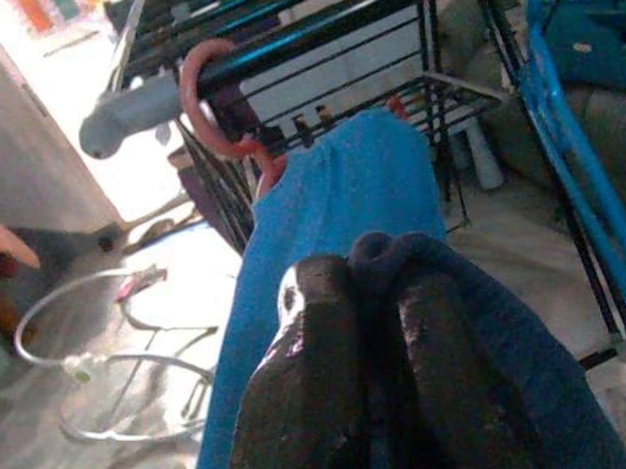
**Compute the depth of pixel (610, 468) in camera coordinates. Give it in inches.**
Relative to the camera, pixel (610, 468) sits at a depth of 3.5 inches.

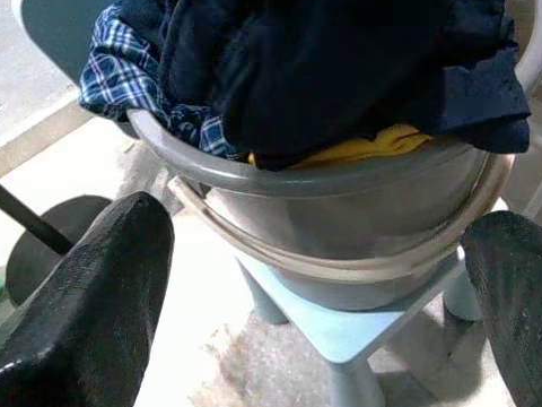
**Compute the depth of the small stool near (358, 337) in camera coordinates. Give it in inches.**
Relative to the camera, the small stool near (358, 337) sits at a depth of 20.5 inches.

